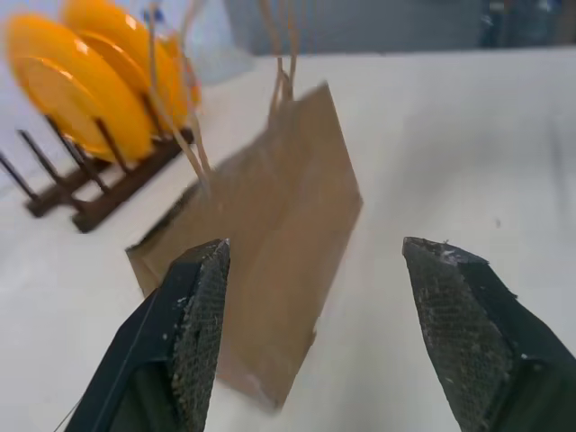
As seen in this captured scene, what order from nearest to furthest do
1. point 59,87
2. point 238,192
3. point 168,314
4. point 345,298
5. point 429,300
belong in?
point 168,314 < point 429,300 < point 238,192 < point 345,298 < point 59,87

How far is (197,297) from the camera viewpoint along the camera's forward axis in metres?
0.071

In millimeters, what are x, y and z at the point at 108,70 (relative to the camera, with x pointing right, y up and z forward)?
(-184, 152, 362)

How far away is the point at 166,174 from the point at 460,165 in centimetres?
34.1

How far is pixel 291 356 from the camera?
22.5cm

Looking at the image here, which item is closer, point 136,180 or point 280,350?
point 280,350

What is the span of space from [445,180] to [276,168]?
0.201m

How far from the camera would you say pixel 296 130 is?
23.8cm

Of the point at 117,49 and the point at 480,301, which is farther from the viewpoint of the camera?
the point at 117,49

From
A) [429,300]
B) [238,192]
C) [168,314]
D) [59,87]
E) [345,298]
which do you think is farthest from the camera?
[59,87]

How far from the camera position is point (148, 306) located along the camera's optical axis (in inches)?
2.70

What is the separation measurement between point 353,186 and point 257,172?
134mm

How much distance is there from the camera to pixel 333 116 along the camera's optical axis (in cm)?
28.1

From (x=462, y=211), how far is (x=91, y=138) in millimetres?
437

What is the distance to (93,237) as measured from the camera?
1.241 ft

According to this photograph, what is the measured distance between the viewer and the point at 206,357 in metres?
0.076

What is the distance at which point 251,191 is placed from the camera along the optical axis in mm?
197

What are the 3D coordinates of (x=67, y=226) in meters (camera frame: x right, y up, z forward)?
(-0.251, -0.010, 0.402)

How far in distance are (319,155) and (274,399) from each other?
0.547 feet

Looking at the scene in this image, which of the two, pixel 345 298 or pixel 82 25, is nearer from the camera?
pixel 345 298

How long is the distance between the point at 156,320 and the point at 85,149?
0.493 metres

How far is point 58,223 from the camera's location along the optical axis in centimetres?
41.0

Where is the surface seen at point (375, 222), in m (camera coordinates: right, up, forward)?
(0.078, -0.004, 0.313)
